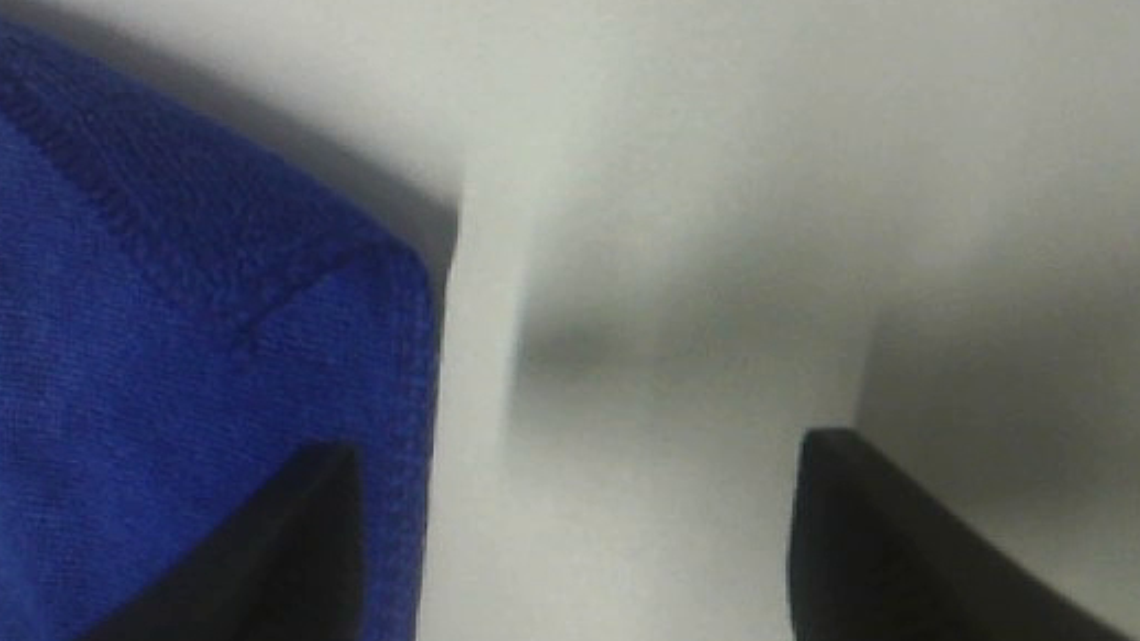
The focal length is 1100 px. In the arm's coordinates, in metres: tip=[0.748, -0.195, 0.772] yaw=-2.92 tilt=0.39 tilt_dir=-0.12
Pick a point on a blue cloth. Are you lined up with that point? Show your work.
Blue cloth: pixel (122, 311)
Spot straight below the gripper: (641, 419)
Error right in the picture ≈ -0.084 m
Error up in the picture ≈ 0.006 m
Picture right, in the arm's axes = (cos(yaw), sin(yaw)) = (cos(-2.92), sin(-2.92)) = (-0.976, -0.220)
Picture up, in the arm's axes = (-sin(yaw), cos(yaw)) = (0.220, -0.976)
Move = error right * picture right + error up * picture up = -0.084 * (-0.976, -0.220) + 0.006 * (0.220, -0.976) = (0.083, 0.013) m
Goal = tip + move = (0.748, -0.195) + (0.083, 0.013) = (0.831, -0.182) m
Distance to move = sqrt(0.083^2 + 0.013^2) = 0.084 m
Lined up (within 0.02 m)? 0.084 >= 0.02, so no
